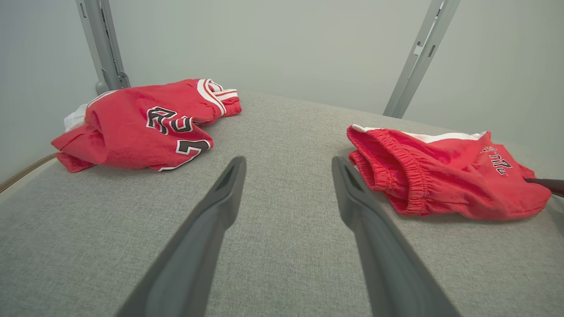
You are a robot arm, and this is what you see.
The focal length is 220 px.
- What's the camera depth reading for point (104,241)?
[a] 10.4cm
[b] 17.6cm
- [b]
- Is point (227,140) farther from the camera than point (267,300), or is it the other way around?
[a] point (267,300)
[b] point (227,140)
- [b]
- Estimate how far from the lens point (261,97) is.
[a] 89.5cm
[b] 45.0cm
- [b]
- From where the camera is, is point (216,110) the more distant one compared to point (515,60)?
[a] No
[b] Yes
- [a]
- please estimate depth for point (320,84)
[a] 74.2cm
[b] 34.9cm
[c] 16.4cm
[d] 157.7cm
- [a]
